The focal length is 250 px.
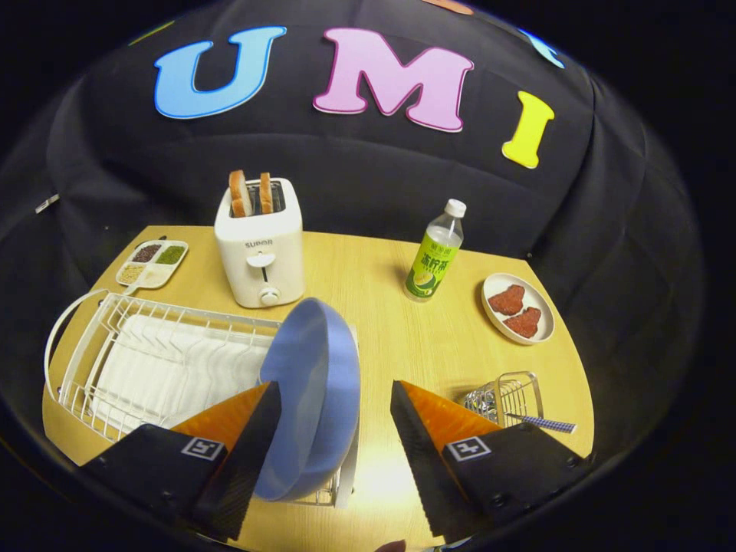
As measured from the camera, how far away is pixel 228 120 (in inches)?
14.91

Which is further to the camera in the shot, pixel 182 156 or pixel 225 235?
pixel 182 156

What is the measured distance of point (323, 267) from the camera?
1.628 feet

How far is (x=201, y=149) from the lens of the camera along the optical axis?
1.367 ft

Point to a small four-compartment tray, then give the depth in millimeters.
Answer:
(152, 263), 383 millimeters

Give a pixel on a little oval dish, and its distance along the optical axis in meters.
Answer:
[518,308], 0.482 meters

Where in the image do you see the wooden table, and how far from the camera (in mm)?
(397, 337), 394 mm

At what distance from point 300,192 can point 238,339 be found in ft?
1.370

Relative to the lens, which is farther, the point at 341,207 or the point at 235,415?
the point at 341,207

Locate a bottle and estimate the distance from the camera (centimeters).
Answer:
(435, 253), 38.3 centimeters

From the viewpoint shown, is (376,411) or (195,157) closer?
(376,411)

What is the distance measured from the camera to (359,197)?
1.958ft

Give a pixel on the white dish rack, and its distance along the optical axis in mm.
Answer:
(152, 360), 248 mm

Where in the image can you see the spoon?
[543,422]

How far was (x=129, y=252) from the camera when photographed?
40.2 cm

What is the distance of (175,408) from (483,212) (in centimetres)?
87.4

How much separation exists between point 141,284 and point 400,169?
0.634 meters

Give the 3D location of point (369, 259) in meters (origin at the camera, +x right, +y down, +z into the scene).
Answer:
(0.005, -0.041, 0.540)

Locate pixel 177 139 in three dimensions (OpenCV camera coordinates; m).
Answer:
(-0.430, -0.380, 0.372)

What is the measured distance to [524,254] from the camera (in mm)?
883

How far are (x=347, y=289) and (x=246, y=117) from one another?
0.477m

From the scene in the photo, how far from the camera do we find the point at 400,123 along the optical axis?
1.490 feet

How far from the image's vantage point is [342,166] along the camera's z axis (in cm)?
52.6
